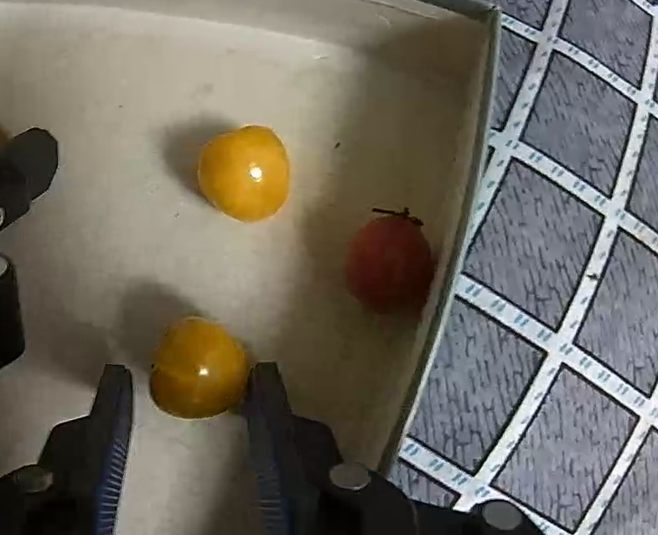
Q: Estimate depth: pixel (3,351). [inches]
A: About 2.8 inches
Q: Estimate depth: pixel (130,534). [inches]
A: About 4.8 inches
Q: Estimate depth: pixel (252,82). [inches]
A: About 5.7 inches
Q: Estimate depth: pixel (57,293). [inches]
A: About 5.3 inches
